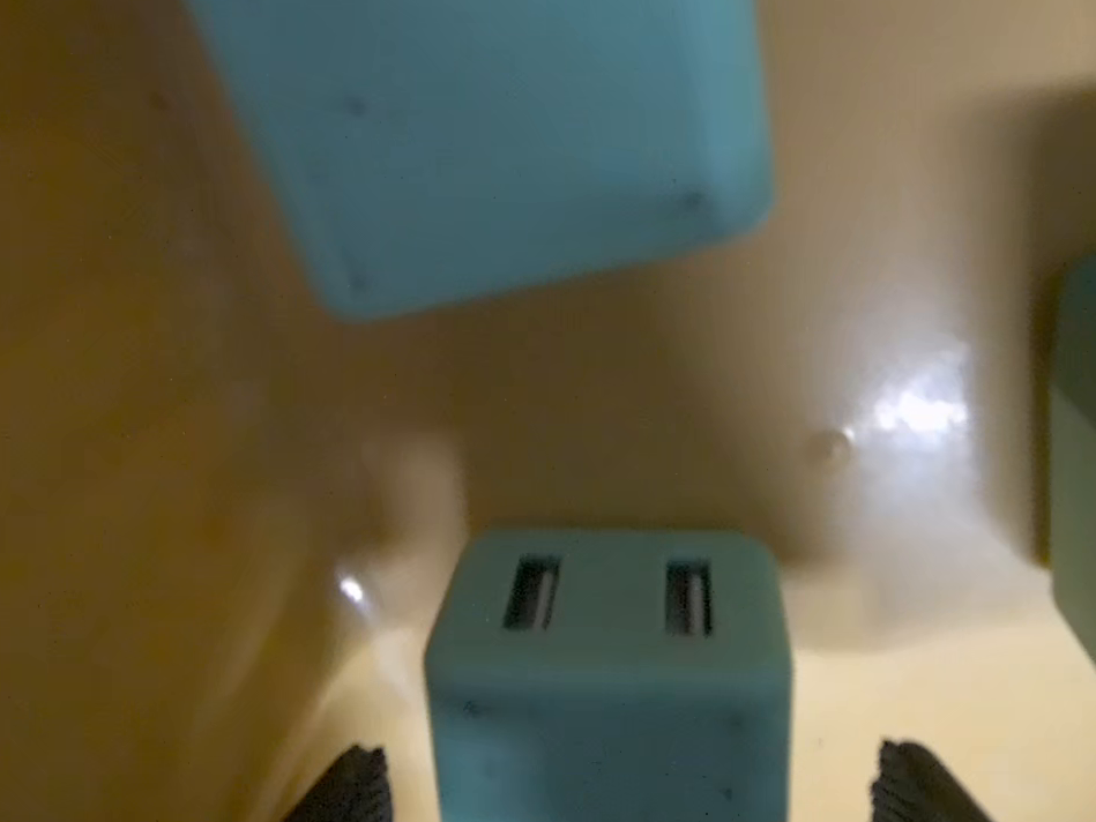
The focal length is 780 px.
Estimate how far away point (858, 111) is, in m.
0.081
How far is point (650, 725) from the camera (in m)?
0.081
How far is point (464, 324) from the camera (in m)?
0.092
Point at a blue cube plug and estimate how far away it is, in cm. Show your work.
Pixel: (611, 650)
Edge pixels: (433, 751), (787, 757)
Size in the image = sqrt((787 - 433)^2 + (757 - 751)^2) = 354 px
True size: about 3.8 cm
Distance = focal length * true size / size in the image = 780 * 3.8 / 354 = 8.4 cm
